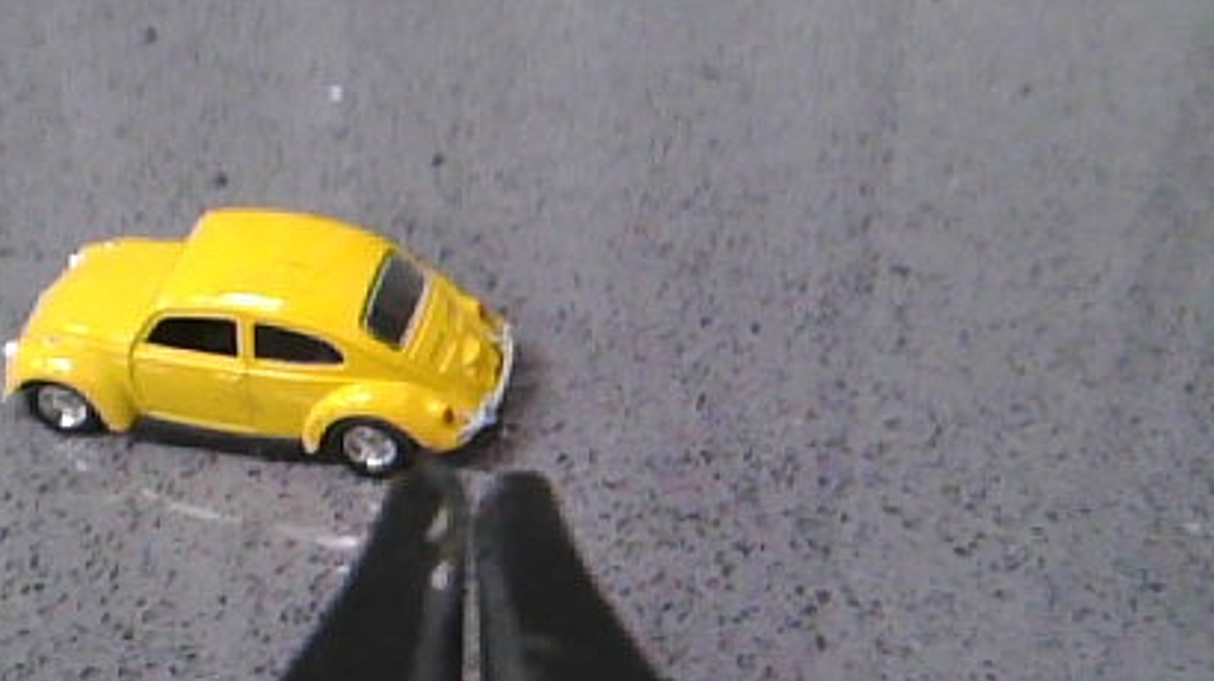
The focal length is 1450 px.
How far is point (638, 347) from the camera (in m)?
0.334
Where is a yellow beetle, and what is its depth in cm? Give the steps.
Position in the image: (273, 321)
Edge pixels: (40, 301), (509, 368)
Size in the image = √((509 - 40)² + (368 - 301)²) = 474 px
Real size ≈ 10.4 cm
Distance = focal length × real size / size in the image = 1450 × 10.4 / 474 = 31.8 cm
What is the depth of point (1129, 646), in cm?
26.3
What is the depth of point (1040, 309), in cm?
33.8
